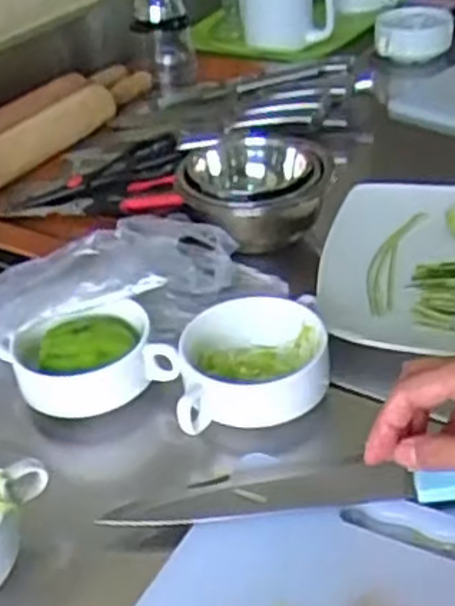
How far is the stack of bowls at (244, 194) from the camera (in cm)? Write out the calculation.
Edges: (174, 181), (331, 180)
Real span ~ 14.6 cm
Apparent span = sqrt((331 - 174)**2 + (181 - 180)**2) = 157 px
Focal length ~ 840 px
Distance = focal length * real span / apparent span = 840 * 14.6 / 157 = 78.1 cm
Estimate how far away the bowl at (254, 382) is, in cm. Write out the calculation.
Edges: (179, 365), (330, 365)
Real span ~ 10.6 cm
Apparent span = 330 - 179 = 151 px
Distance = focal length * real span / apparent span = 840 * 10.6 / 151 = 59.0 cm
